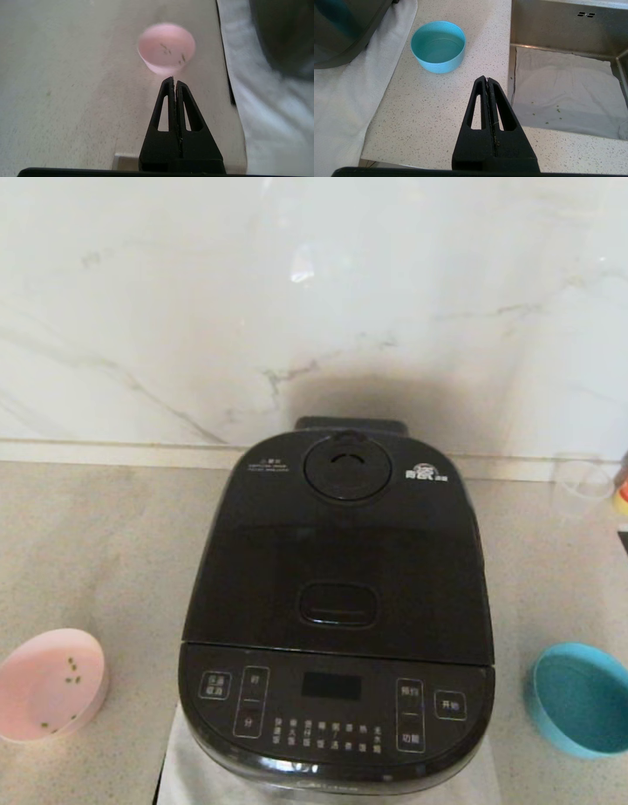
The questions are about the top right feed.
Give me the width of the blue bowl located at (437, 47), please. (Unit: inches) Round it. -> 4 in
